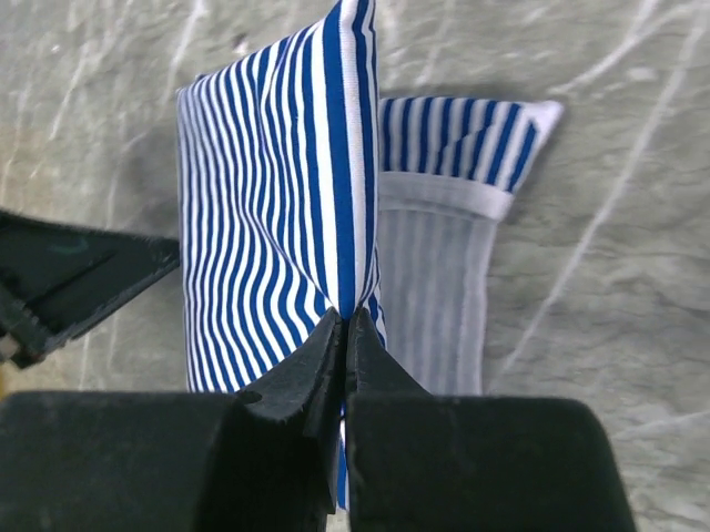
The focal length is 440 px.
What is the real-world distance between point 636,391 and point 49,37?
0.439 m

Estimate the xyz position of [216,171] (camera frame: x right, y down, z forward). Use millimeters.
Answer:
(-75, -47, 221)

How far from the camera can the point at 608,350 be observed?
0.190 metres

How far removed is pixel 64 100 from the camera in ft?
1.065

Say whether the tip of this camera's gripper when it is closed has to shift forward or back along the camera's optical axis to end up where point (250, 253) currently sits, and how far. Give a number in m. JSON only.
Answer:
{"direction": "forward", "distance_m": 0.052}

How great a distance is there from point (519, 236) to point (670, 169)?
63mm

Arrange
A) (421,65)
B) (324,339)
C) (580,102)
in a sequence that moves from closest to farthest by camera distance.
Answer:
(324,339), (580,102), (421,65)

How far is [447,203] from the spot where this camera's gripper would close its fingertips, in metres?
0.087

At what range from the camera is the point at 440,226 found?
0.211 metres

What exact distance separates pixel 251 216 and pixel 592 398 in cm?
17.5

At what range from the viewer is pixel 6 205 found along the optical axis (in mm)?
380

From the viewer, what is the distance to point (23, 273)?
206 millimetres

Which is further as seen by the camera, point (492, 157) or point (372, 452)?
point (492, 157)

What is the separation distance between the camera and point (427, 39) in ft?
0.670

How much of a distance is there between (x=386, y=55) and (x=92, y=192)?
0.813 feet

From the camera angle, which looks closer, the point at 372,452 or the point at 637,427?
the point at 372,452

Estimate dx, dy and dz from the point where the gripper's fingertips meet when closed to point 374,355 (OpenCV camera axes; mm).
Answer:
(8, 2, -50)

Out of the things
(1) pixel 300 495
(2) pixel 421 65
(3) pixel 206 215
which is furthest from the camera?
(3) pixel 206 215

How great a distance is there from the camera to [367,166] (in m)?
0.136

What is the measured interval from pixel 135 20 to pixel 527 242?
0.282m

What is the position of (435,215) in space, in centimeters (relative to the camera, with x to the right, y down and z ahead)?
(3.4, -2.3, 21.1)

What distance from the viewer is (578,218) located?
18.8 cm

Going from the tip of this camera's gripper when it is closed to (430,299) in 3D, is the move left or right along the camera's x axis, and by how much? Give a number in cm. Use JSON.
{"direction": "right", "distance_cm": 3.9}

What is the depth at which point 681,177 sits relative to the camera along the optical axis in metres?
0.170

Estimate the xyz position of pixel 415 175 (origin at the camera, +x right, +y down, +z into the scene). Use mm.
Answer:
(25, -42, 209)

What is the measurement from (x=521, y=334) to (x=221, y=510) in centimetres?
19.2

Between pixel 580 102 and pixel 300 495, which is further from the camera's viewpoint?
pixel 580 102
